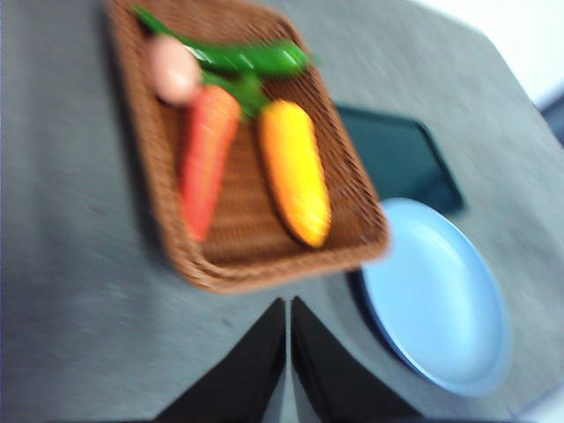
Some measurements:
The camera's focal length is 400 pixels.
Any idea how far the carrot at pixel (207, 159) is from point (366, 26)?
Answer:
51.2 cm
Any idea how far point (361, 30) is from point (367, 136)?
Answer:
26.0 cm
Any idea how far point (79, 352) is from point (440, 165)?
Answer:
50.8 cm
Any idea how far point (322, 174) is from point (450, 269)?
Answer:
20.9 cm
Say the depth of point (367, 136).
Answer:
52.2 cm
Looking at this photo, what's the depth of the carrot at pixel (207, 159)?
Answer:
31.4 cm
